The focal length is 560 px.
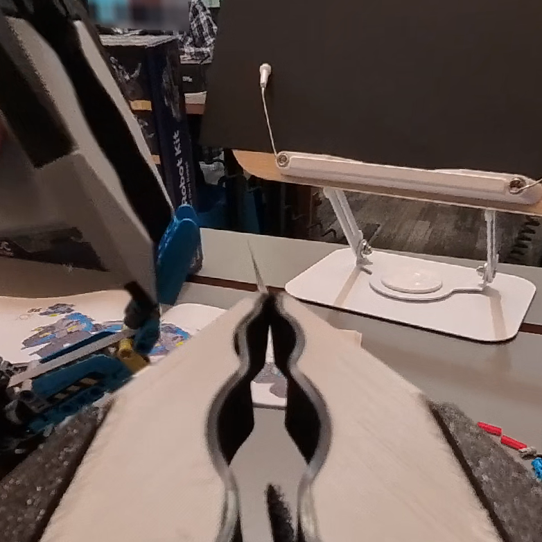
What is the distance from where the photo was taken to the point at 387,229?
3.044m

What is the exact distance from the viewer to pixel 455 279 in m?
0.585

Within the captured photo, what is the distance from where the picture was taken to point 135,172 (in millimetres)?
247

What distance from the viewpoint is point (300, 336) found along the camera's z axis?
11.4 centimetres

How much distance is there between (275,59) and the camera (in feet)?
1.721

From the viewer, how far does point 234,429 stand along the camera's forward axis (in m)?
0.102

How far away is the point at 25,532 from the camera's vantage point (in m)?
0.069

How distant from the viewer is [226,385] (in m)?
0.099
